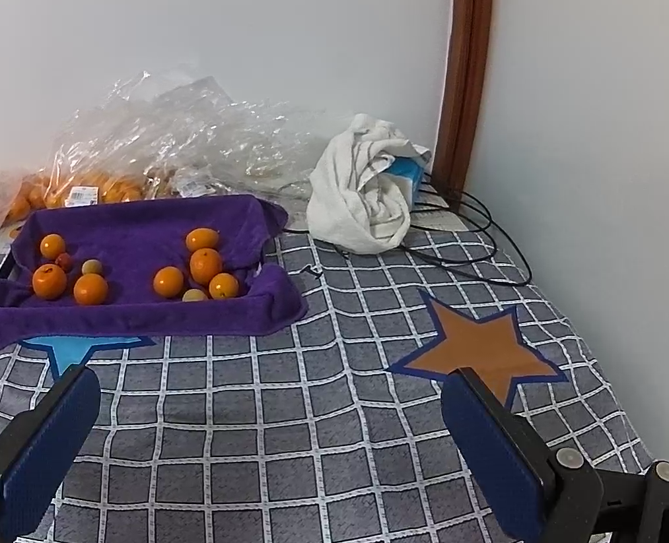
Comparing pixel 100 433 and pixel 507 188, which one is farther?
pixel 507 188

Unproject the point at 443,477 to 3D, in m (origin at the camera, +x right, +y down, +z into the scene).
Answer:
(0.094, 0.166, 0.294)

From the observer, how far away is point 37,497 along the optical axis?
6.0 centimetres

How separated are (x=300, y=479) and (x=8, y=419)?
0.267 meters

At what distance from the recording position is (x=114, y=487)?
0.249 meters

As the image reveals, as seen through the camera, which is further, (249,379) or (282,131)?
(282,131)

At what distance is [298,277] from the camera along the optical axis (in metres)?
0.470

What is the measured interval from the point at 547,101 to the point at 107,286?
624mm

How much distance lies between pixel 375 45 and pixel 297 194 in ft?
0.980

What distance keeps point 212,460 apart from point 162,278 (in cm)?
20.9

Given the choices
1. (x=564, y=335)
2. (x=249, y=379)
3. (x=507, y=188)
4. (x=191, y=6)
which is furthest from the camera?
(x=507, y=188)

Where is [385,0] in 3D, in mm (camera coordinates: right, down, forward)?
(102, -446, 568)

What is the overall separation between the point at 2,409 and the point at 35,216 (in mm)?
304

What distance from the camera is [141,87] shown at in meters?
0.543

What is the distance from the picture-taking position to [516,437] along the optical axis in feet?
0.268

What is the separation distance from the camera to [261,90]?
61.2cm

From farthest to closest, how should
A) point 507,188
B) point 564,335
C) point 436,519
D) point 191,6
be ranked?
point 507,188
point 191,6
point 564,335
point 436,519

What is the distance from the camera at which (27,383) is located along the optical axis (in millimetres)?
300

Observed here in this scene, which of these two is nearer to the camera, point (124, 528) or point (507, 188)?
point (124, 528)

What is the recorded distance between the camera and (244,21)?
0.535 m

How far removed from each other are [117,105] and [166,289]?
34.2cm

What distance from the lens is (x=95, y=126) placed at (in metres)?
0.527

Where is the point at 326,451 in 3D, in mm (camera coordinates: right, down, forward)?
(-2, 143, 303)
